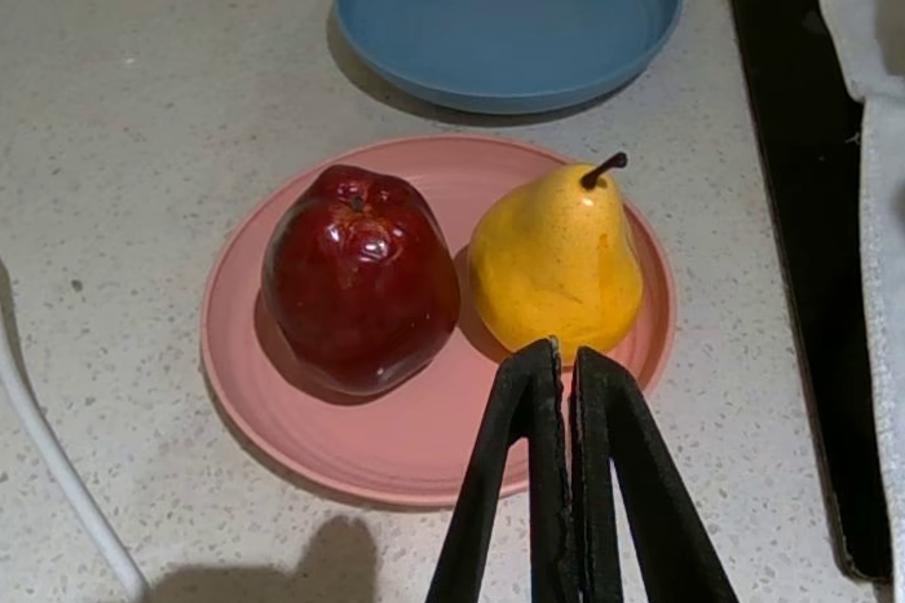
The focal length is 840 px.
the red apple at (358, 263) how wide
about 2.4 in
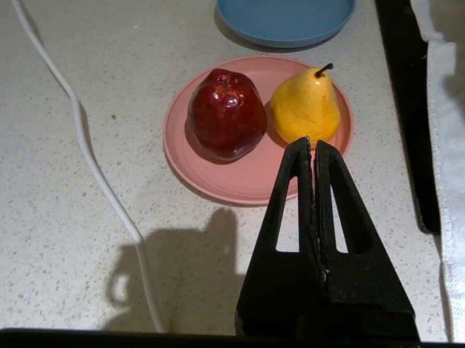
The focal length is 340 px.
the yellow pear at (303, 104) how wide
about 2.3 in
